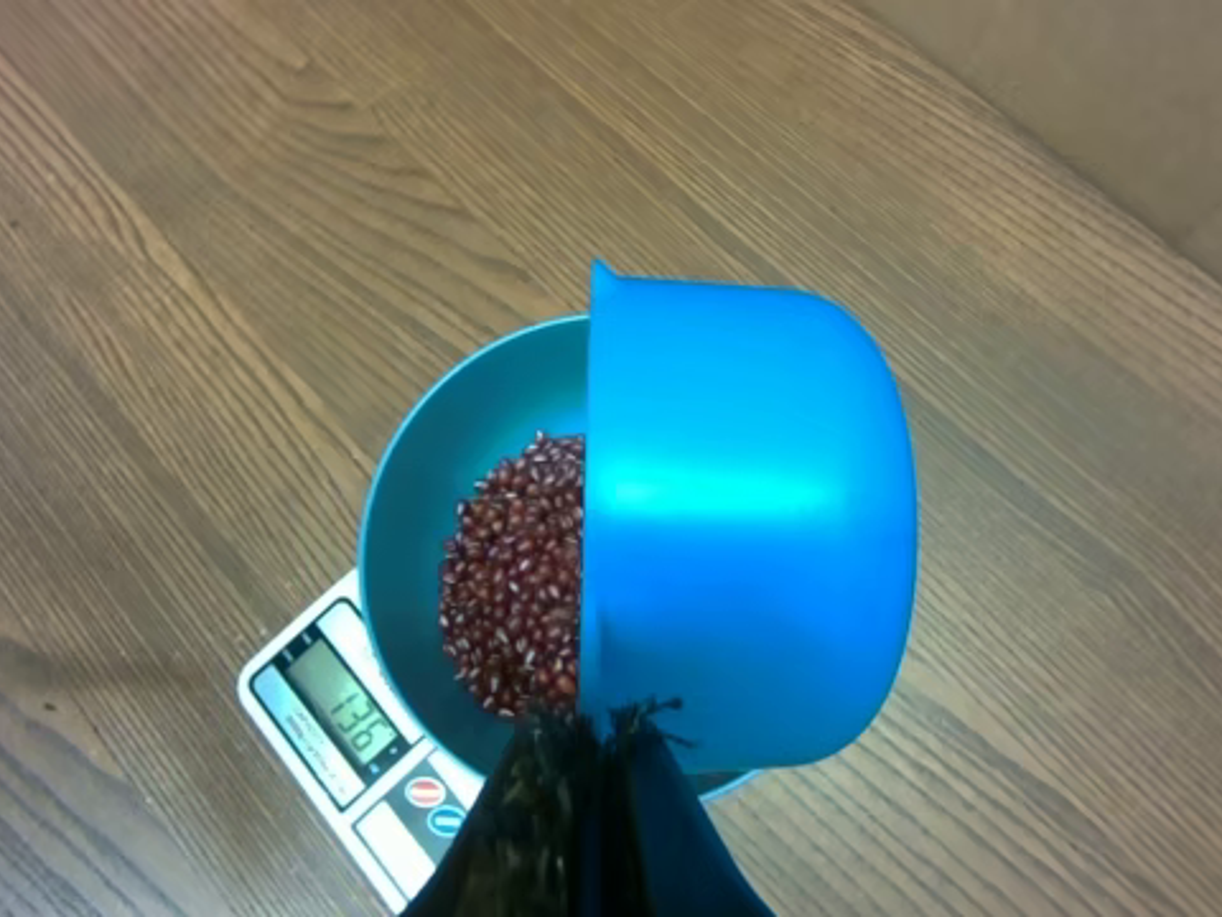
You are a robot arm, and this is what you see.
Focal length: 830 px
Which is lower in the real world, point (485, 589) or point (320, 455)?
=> Point (320, 455).
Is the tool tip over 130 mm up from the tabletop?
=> Yes.
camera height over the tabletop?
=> 370 mm.
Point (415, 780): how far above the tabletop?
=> 18 mm.
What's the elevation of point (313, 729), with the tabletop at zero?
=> 16 mm.
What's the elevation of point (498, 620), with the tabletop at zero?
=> 56 mm.
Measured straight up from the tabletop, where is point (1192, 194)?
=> 28 mm.
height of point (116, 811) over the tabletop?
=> 0 mm.
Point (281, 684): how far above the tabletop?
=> 17 mm.
